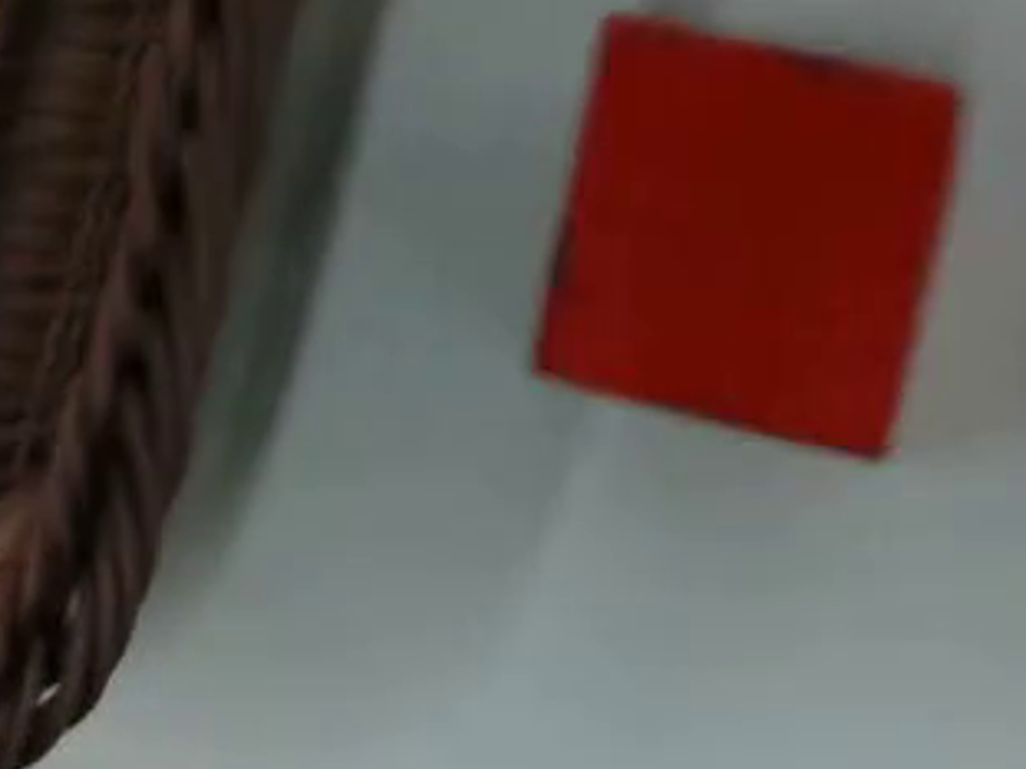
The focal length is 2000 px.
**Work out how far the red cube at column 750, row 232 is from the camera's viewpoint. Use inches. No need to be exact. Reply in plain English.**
The camera is separated from the red cube at column 750, row 232 by 10 inches.

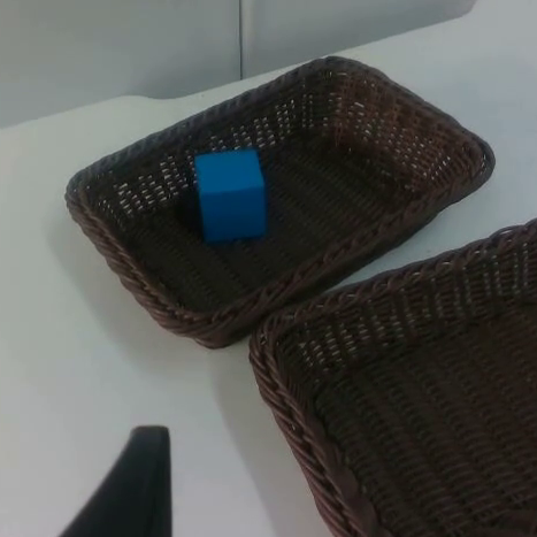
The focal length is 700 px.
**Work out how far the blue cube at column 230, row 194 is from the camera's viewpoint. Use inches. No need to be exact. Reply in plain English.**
The camera is separated from the blue cube at column 230, row 194 by 21 inches.

